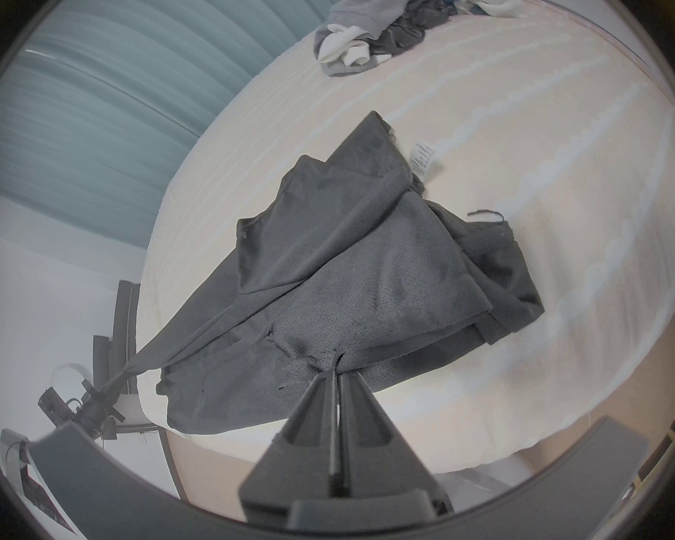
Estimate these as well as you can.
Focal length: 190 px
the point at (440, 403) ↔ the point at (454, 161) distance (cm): 17.7
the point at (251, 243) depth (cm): 20.5
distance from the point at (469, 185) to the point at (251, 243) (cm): 21.6
